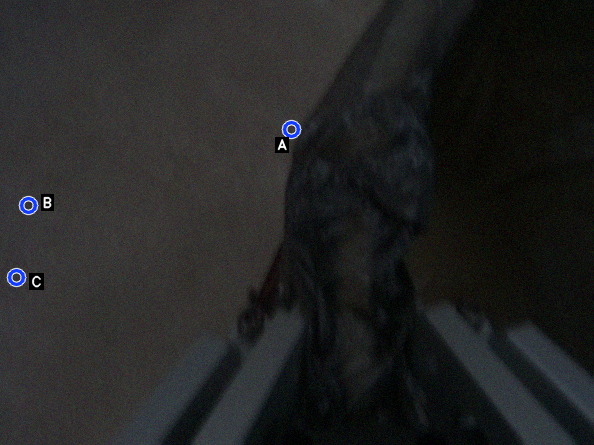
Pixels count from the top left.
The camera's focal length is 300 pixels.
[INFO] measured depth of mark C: 355 mm
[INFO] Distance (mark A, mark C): 445 mm
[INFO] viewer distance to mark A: 597 mm
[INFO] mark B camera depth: 390 mm
